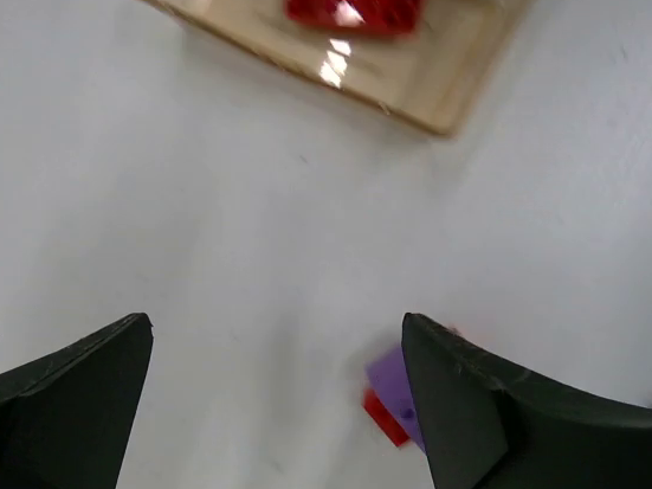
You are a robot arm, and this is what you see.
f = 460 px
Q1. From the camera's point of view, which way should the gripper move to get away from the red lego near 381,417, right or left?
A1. Left

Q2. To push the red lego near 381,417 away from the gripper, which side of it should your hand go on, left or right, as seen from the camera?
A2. Left

